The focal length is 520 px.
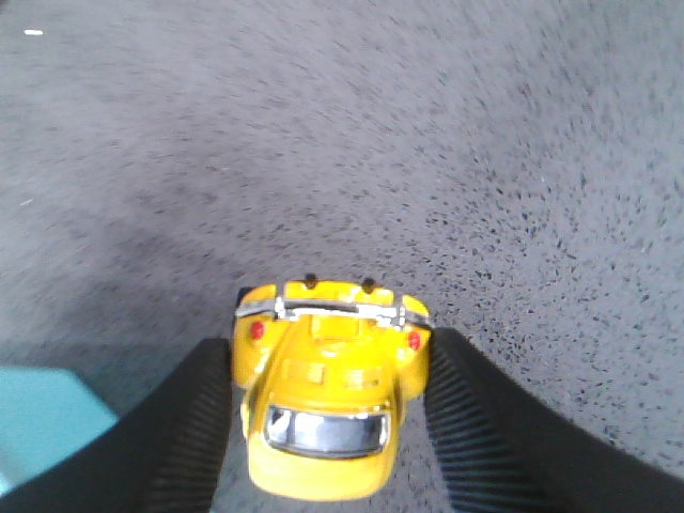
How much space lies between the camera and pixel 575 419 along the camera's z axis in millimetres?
243

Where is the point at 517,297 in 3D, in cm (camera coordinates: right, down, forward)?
(8.5, 3.2, 25.6)

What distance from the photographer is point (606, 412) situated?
239 mm

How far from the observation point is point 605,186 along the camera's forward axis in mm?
255

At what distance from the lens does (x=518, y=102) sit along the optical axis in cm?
27.1

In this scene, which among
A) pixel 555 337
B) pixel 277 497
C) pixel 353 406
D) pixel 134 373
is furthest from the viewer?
pixel 134 373

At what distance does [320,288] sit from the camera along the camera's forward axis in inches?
4.32

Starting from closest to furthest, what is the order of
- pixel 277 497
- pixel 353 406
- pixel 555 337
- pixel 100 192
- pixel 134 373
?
pixel 353 406, pixel 555 337, pixel 277 497, pixel 134 373, pixel 100 192

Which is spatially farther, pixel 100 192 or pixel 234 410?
pixel 100 192

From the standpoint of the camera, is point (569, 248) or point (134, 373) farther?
point (134, 373)

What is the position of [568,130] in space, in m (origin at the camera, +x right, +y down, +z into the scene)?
(0.112, -0.051, 0.263)

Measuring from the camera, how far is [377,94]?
11.43 inches

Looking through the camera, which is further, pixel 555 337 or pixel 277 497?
pixel 277 497

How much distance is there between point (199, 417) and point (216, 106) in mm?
253

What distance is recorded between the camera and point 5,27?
0.36m

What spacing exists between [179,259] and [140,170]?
0.06 m

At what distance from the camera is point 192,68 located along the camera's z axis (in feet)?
1.06

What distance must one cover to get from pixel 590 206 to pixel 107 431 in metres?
0.24

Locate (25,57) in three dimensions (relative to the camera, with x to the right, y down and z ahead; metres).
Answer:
(-0.214, -0.118, 0.355)

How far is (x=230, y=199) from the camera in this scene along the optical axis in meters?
0.30

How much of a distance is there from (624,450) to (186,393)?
0.730 feet

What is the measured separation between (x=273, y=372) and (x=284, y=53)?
24.4cm

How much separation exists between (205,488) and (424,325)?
5.3 cm
